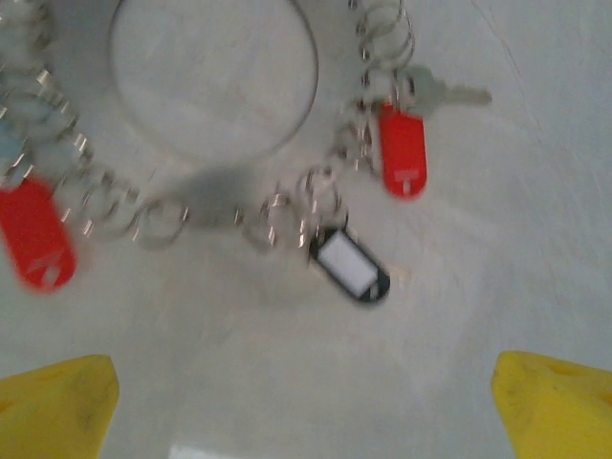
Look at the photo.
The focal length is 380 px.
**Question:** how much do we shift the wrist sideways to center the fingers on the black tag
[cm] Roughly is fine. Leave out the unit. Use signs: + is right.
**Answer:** 2

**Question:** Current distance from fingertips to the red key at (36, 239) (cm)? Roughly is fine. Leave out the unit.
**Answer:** 12

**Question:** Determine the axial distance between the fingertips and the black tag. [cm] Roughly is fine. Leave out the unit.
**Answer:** 9

